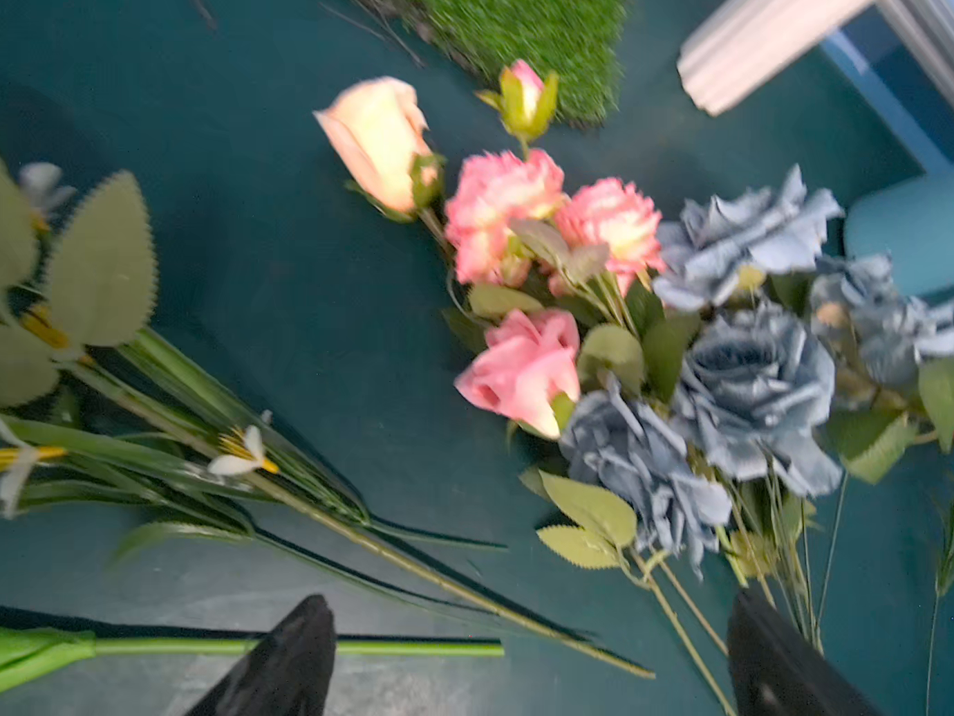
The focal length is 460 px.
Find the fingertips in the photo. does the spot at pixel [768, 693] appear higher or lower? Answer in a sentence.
In the photo, the spot at pixel [768, 693] appears lower than the fingertips.
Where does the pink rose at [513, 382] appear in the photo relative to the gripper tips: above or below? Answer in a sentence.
In the photo, the pink rose at [513, 382] is above the gripper tips.
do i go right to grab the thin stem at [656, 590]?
yes
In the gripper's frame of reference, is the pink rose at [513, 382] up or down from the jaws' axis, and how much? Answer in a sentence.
The gripper should go 2.3 cm down.
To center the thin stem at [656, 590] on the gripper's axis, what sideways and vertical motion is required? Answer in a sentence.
You'd move 7.6 cm right and 16.4 cm down.
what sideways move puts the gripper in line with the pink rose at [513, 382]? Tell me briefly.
Roughly 0.7 cm left.
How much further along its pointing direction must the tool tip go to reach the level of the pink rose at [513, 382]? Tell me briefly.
Approximately 11.3 cm.
